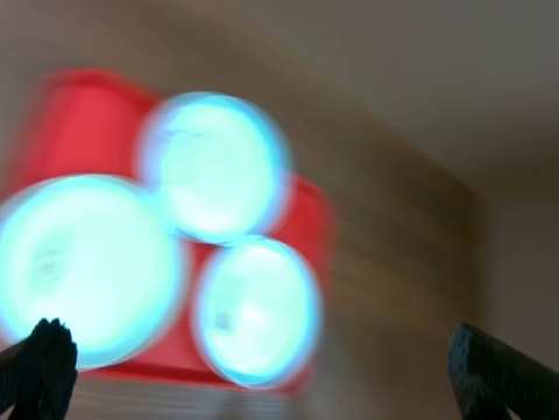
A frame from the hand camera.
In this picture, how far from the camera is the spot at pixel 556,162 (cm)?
approx. 78.3 centimeters
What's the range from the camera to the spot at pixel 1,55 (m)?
approx. 0.347 meters
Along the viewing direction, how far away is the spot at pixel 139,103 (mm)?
approx. 422 millimeters
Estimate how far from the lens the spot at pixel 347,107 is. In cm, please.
approx. 67.6 centimeters
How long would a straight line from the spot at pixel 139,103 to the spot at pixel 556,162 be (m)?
approx. 0.803 meters
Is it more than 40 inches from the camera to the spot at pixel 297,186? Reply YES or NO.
NO
